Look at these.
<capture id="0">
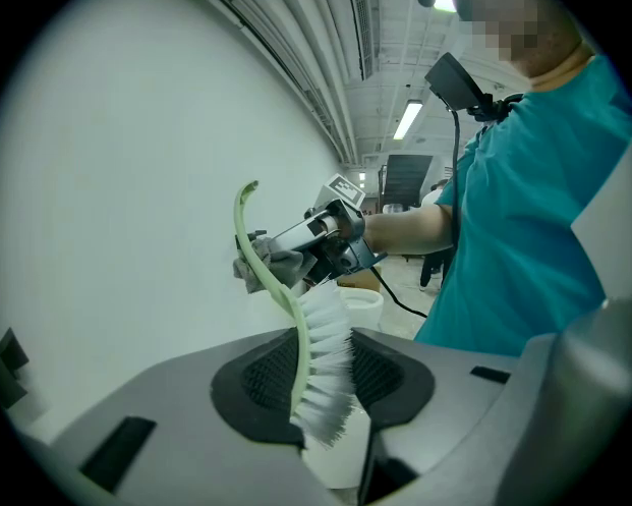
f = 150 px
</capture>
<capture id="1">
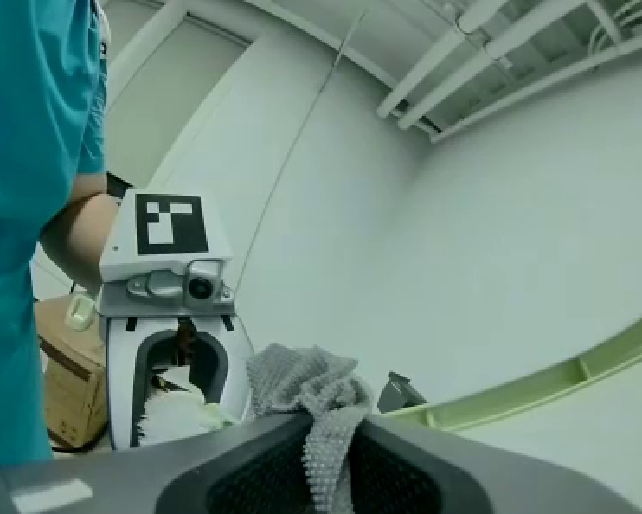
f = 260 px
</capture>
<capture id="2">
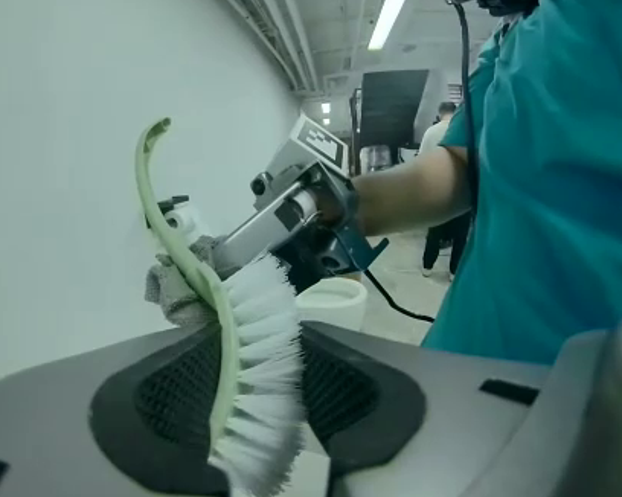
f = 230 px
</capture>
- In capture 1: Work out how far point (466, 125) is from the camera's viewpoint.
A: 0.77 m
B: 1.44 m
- B
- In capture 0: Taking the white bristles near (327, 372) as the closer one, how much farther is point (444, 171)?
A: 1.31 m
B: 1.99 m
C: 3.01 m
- C
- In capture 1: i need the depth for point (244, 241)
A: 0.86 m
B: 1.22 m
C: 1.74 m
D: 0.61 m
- C
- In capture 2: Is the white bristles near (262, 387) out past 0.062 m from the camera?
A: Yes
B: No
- A
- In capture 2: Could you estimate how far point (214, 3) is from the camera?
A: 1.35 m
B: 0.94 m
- B
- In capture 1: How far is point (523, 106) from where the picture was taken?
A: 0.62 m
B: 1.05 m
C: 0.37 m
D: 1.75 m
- B
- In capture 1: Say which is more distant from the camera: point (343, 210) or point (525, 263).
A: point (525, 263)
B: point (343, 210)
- B
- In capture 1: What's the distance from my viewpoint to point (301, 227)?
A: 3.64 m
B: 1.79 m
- B
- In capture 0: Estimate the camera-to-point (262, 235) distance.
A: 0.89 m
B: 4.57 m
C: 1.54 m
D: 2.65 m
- A
